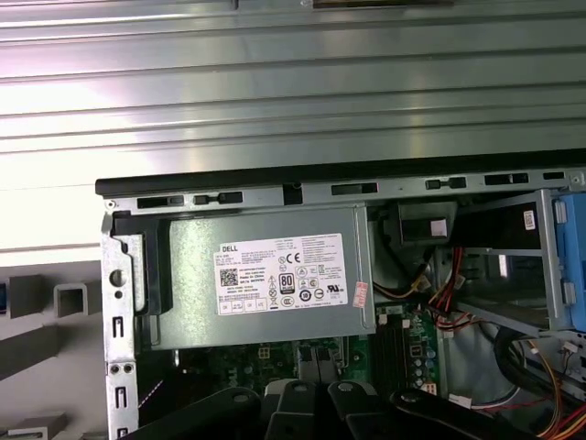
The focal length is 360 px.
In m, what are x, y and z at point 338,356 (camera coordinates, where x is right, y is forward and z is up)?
(0.043, 0.344, -0.125)

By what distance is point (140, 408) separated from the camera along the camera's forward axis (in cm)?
19.8

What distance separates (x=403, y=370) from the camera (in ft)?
1.138

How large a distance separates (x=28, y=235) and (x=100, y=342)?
133mm

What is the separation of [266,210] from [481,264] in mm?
260

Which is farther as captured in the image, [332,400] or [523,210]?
[523,210]

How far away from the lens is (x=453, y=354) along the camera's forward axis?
0.366 metres

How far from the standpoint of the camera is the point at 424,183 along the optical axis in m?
0.212

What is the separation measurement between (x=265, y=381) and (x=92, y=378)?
0.569 ft

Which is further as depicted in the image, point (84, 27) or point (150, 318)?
point (84, 27)

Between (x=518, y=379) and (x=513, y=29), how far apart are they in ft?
1.190

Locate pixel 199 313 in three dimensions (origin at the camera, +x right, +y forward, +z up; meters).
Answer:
(-0.055, 0.214, -0.053)

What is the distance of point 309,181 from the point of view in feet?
0.687

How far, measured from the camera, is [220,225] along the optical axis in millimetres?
216

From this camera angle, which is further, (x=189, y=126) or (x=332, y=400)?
(x=189, y=126)

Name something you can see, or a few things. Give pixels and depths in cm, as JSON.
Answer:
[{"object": "power-supply box", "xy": [266, 276], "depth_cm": 21.6}]

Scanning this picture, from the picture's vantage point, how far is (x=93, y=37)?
15.01 inches

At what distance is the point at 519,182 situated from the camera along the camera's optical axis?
215 mm
